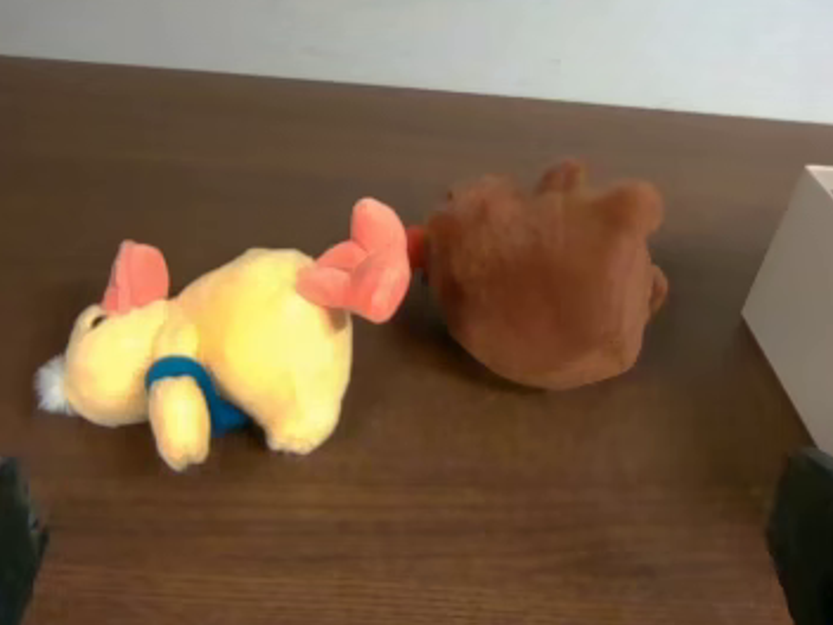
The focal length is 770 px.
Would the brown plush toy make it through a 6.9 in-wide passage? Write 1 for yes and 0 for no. 1
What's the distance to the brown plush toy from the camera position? 12.8 in
